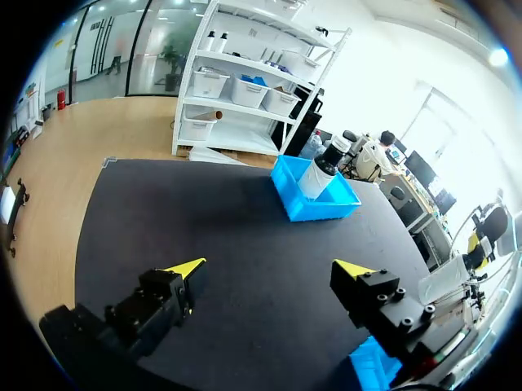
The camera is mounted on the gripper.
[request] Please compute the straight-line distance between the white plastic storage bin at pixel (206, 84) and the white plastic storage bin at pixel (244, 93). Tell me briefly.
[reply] The distance is about 32.2 cm.
